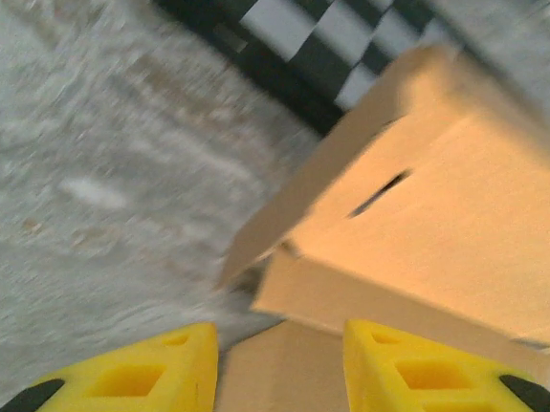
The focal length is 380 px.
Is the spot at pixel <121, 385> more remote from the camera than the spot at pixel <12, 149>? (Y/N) N
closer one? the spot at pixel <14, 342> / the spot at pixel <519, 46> the spot at pixel <14, 342>
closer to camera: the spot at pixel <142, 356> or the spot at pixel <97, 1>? the spot at pixel <142, 356>
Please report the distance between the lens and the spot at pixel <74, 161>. 7.9 in
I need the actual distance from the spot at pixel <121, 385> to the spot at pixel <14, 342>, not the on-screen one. 5.2 in
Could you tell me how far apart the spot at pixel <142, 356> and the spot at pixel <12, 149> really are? 6.6 in
